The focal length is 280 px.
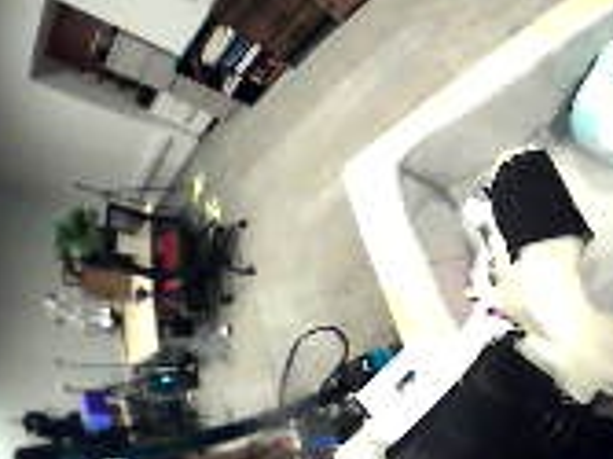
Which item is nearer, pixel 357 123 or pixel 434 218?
pixel 434 218

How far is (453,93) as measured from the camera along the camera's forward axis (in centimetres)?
36.0

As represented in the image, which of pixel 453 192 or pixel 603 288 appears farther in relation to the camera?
pixel 453 192

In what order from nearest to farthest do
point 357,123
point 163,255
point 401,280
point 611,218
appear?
point 611,218 → point 401,280 → point 357,123 → point 163,255

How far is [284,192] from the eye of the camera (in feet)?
6.370

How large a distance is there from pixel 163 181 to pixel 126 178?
52.8 cm

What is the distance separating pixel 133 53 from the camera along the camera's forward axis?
194.2 cm

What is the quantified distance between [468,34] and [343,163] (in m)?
0.982

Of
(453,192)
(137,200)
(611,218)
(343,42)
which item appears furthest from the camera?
(137,200)

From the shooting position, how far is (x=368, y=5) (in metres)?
1.531

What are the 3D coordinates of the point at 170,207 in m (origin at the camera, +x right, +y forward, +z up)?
(-1.835, 3.683, 0.230)

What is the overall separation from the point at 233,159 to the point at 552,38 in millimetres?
2643

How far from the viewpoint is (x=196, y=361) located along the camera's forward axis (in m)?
2.838

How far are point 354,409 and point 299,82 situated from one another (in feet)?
6.877

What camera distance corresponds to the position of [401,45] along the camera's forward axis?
1.288 meters

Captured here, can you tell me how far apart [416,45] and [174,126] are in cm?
279.7

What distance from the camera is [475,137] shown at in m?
0.254

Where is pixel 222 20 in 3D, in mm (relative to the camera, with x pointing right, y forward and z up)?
(-702, 1663, 1458)

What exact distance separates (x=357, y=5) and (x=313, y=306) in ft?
6.908

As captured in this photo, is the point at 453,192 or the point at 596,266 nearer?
the point at 596,266

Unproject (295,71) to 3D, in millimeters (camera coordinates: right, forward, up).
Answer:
(-139, 2079, 1284)

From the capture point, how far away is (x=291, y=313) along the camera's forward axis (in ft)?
5.795

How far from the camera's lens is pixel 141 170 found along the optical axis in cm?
352.8
